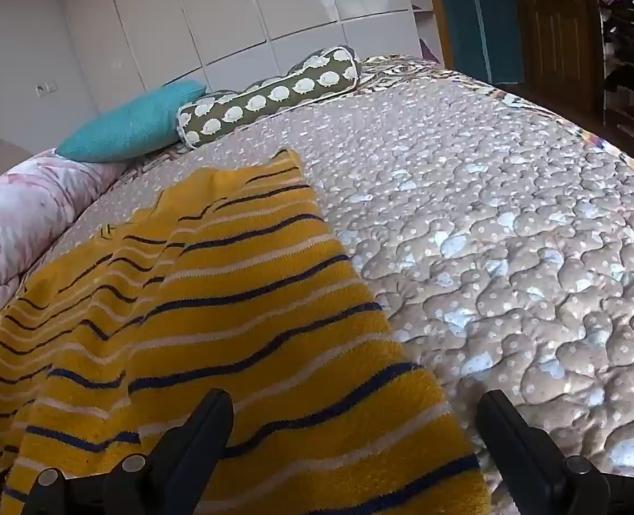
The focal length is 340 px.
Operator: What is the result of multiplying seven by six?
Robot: Forty-two.
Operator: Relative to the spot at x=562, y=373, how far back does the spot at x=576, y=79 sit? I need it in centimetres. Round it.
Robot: 160 cm.
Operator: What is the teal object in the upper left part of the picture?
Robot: It appears to be a pillow or cushion.
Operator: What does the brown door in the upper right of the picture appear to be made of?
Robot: It appears to be made of wood.
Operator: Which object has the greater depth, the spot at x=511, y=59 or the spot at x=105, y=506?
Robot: The spot at x=511, y=59.
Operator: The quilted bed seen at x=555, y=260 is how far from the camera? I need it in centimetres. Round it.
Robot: 15 cm.
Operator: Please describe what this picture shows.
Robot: The picture shows a striped yellow garment or cloth lying on a bed with a patterned quilted cover, with pillows near the headboard and two black gripper fingers at the bottom edge.
